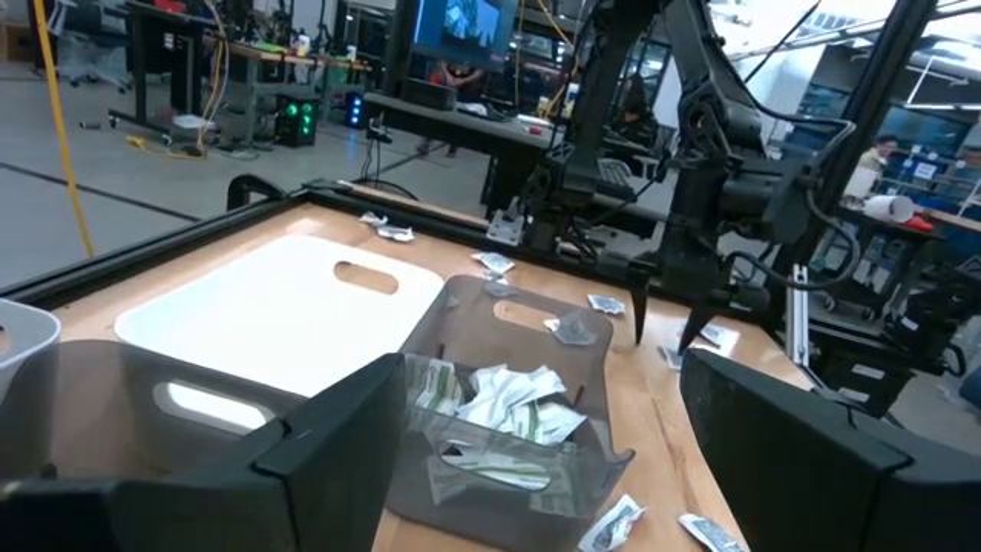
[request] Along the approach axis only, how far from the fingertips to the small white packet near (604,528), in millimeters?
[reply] 138 millimeters
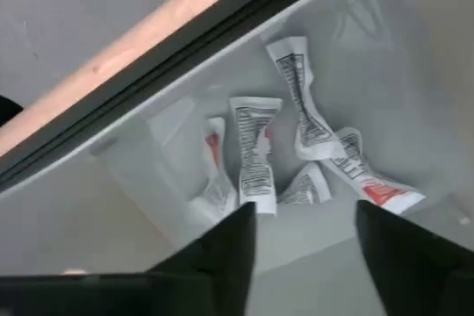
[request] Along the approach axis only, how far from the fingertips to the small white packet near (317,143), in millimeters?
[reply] 44 millimeters
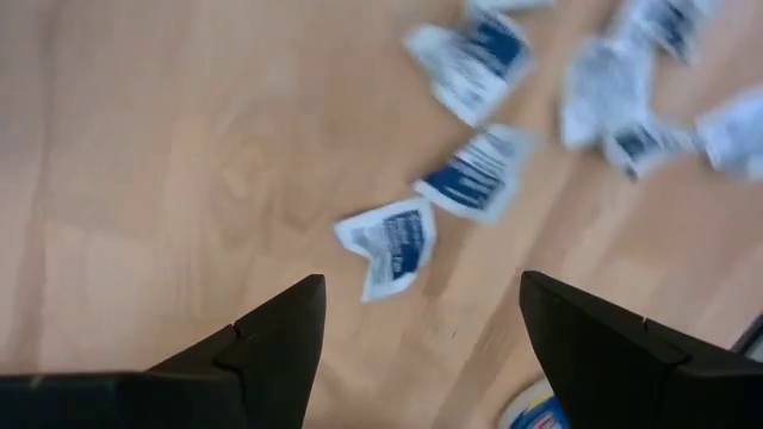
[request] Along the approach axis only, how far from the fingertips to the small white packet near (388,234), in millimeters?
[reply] 84 millimeters
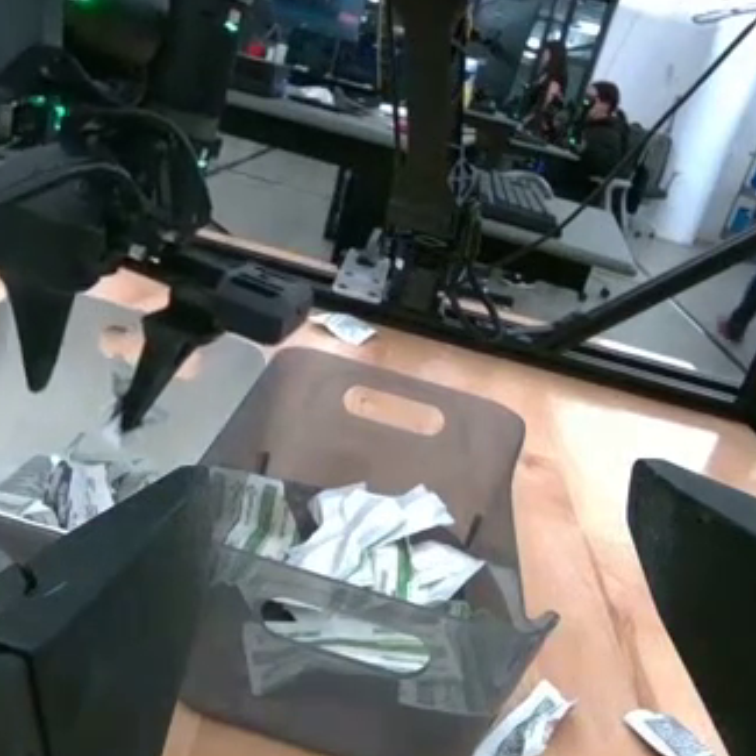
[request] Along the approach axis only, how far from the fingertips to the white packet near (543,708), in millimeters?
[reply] 154 millimeters
